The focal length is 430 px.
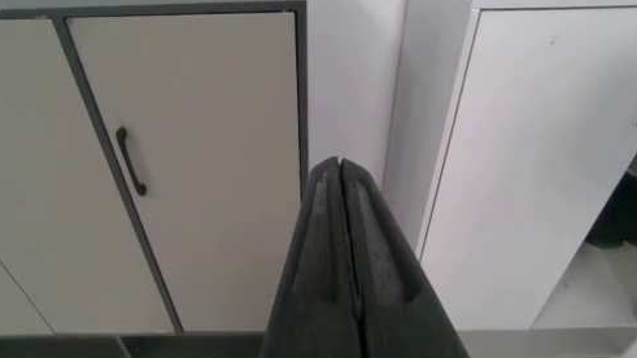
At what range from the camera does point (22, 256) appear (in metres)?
0.62

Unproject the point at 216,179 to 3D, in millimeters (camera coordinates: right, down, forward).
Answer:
(-131, 1, 539)

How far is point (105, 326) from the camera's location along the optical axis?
0.73 m

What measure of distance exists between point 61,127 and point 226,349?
0.53 m

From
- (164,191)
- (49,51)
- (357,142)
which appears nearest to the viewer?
(49,51)

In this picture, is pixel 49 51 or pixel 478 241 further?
pixel 478 241

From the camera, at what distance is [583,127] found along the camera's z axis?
20.00 inches

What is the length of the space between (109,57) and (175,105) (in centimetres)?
8.1

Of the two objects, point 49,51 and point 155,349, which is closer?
point 49,51

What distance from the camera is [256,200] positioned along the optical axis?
564 mm

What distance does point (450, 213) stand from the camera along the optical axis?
1.943ft

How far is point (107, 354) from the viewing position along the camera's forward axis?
2.614ft

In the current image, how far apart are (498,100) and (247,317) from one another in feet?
1.72

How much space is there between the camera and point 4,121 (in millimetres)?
476

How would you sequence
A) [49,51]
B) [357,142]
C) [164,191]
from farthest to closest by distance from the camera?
[357,142]
[164,191]
[49,51]

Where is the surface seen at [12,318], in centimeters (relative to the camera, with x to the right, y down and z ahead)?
(-54.1, 24.6, 71.9)

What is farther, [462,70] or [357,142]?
[357,142]

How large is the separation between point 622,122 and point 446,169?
20.2 cm

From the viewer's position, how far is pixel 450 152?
0.53 m

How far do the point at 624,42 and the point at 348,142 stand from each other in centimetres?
45.6

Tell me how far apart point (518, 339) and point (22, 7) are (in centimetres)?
98.0

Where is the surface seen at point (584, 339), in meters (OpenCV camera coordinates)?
(0.545, 0.329, 0.872)

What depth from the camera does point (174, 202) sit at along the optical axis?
560 millimetres
